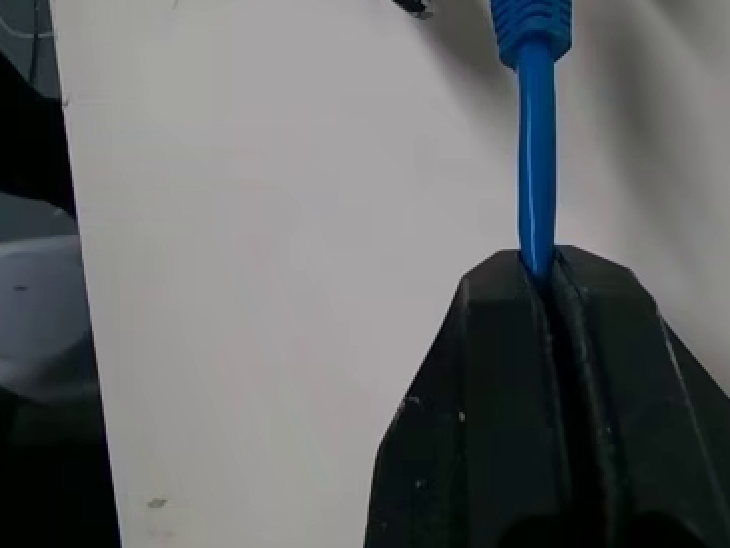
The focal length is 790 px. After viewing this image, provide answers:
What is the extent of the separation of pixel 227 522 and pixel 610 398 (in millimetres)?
117

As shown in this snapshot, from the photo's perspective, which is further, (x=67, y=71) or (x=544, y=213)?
(x=67, y=71)

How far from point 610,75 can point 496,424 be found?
11.2cm

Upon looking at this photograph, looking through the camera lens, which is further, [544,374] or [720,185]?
[720,185]

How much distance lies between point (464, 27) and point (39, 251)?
0.806 ft

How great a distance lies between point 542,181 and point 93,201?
5.54 inches

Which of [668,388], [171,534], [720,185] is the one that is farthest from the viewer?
[171,534]

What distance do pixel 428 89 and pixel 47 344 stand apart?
22.8cm

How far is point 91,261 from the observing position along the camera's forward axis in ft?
0.651

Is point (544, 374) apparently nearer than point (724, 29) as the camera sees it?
Yes

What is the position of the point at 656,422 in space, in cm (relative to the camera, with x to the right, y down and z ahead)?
(2.4, 1.2, 6.3)

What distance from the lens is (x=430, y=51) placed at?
175mm

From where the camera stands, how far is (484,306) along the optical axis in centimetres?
7.7

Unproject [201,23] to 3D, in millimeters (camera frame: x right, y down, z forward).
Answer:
(-43, -66, 208)

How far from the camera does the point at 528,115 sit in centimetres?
10.0

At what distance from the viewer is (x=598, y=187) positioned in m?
0.150

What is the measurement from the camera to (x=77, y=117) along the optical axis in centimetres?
21.5

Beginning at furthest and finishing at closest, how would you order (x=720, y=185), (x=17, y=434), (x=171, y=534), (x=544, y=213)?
(x=17, y=434), (x=171, y=534), (x=720, y=185), (x=544, y=213)

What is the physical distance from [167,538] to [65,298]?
0.201m

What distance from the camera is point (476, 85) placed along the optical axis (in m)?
0.168

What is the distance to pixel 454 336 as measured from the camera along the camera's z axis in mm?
77

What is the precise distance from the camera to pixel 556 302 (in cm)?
8.3

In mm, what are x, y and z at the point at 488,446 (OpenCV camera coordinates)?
(10, 14, 63)
